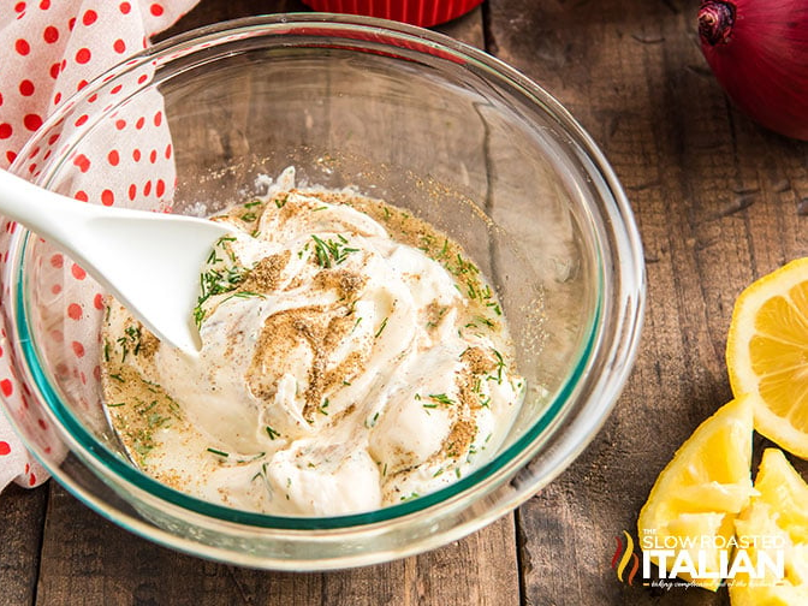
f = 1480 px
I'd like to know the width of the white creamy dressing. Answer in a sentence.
The width of the white creamy dressing is 12.2 centimetres.
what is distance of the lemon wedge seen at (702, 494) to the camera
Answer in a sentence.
The estimated depth of the lemon wedge seen at (702, 494) from the camera is 44.7 centimetres.
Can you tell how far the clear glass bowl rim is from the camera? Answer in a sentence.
In camera coordinates, the clear glass bowl rim has a depth of 40.1 centimetres.
